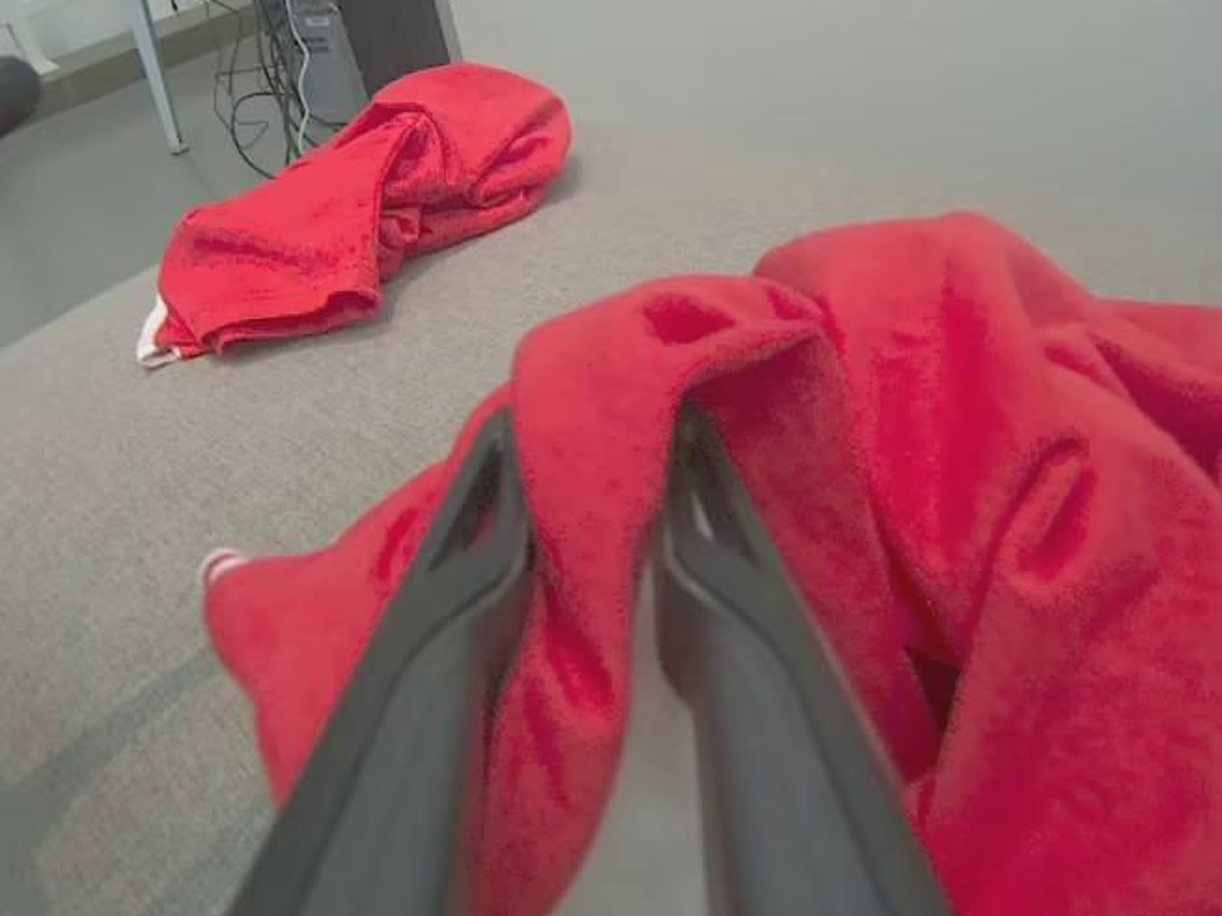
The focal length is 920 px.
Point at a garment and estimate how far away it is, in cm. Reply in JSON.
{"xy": [444, 157], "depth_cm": 42.8}
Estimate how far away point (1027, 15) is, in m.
0.62
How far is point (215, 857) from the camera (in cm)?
21.9
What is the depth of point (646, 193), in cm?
46.0
